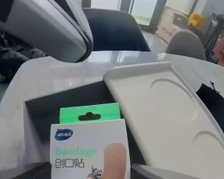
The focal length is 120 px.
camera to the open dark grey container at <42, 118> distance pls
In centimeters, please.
approx. 16 centimeters
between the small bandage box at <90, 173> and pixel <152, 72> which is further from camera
pixel <152, 72>
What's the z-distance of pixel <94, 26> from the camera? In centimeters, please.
approx. 40 centimeters
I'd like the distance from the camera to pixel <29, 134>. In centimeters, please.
approx. 11 centimeters
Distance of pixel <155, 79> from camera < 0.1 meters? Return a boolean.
false
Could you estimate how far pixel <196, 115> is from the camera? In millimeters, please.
approx. 160 millimeters
